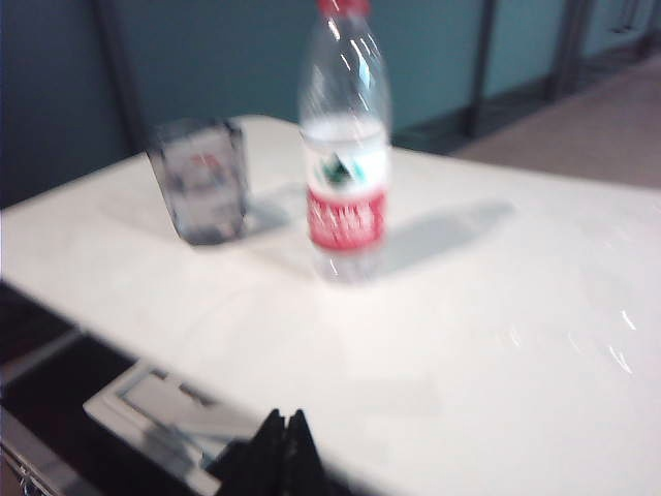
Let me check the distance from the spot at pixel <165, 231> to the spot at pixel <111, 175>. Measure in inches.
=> approximately 7.5 in
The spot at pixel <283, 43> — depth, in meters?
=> approximately 1.805 m
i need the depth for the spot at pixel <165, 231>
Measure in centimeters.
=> approximately 49.0 cm
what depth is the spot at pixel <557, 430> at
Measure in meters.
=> approximately 0.280 m
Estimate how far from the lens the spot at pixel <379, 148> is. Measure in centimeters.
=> approximately 33.8 cm
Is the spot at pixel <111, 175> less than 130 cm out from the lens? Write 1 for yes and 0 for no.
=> 1
